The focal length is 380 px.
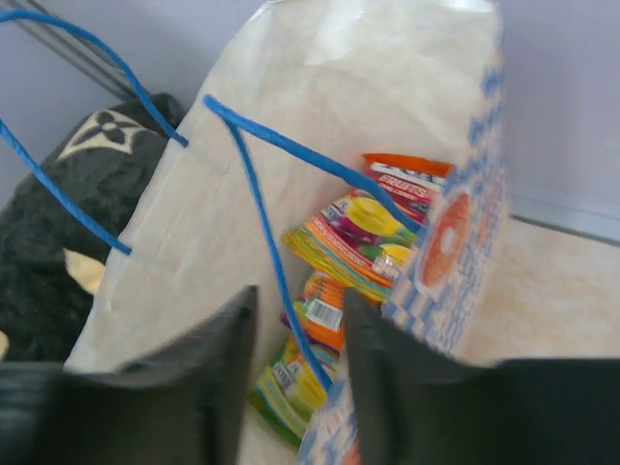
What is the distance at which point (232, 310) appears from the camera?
0.11 m

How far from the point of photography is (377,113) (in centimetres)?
32.4

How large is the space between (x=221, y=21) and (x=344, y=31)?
181mm

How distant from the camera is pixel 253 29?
0.798 feet

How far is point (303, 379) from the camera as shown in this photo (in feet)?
1.10

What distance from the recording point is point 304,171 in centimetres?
34.6

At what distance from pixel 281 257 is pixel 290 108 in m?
0.13

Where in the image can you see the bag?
[319, 87]

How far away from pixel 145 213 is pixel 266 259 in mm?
129

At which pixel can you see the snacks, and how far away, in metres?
(358, 237), 0.314 metres

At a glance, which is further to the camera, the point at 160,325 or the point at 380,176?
the point at 380,176

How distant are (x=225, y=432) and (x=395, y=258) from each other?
0.786 feet

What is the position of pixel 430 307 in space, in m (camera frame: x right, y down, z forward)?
(0.061, 0.036, 0.190)

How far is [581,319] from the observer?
0.33 meters

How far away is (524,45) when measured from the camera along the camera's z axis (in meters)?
0.23

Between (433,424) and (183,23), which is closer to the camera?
(433,424)

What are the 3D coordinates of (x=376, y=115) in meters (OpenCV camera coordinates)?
(0.057, -0.104, 0.328)

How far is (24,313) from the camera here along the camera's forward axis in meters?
0.42

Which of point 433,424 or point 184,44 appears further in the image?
point 184,44
